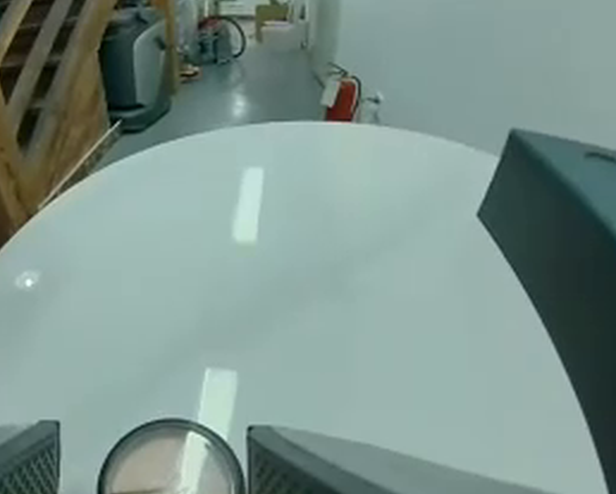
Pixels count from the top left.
Quick one: the surface at (58, 20) nearer the lens than the surface at (204, 27)?
=> Yes
the depth at the surface at (366, 471) in cm? Number only.
=> 8.0
What's the camera depth reading for the surface at (103, 120) in cm? Number only.
=> 176.1
Find out if the surface at (380, 306) is farther than 50 cm from the camera
=> No
How far into the scene is the surface at (347, 242), counting from the camera in cm? Number only.
=> 24.4
